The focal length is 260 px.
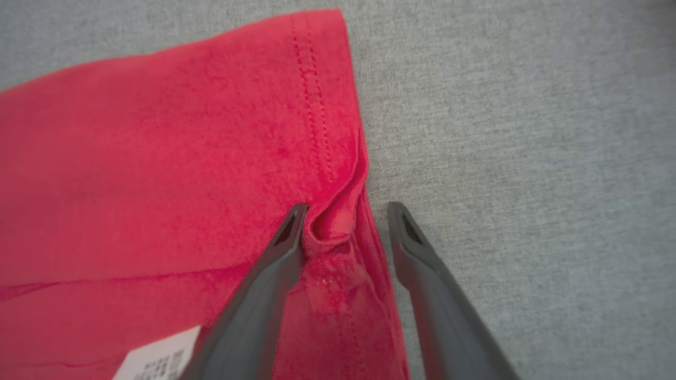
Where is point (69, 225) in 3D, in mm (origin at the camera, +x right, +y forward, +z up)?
(-107, 100, -15)

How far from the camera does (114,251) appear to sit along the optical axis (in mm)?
99

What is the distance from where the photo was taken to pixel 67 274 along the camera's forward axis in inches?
3.90

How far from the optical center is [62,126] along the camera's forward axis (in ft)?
0.328

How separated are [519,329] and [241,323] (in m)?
0.097

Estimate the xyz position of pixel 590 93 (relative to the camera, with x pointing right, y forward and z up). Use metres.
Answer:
(0.100, 0.098, 0.037)

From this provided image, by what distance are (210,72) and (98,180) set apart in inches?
2.42

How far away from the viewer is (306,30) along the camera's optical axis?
0.098 m

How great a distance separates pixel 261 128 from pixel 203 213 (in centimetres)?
3.9

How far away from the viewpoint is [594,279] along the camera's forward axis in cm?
9.2

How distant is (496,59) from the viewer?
10.1 cm

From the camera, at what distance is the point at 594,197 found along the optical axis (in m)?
0.094

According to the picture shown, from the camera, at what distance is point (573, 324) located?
0.092m

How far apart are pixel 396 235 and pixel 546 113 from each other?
77 millimetres

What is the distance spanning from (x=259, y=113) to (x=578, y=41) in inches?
5.19

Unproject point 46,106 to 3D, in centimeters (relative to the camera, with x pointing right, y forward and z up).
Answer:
(-11.9, 10.1, 3.4)

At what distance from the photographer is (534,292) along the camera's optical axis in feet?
0.304

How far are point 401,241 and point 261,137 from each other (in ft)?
0.208
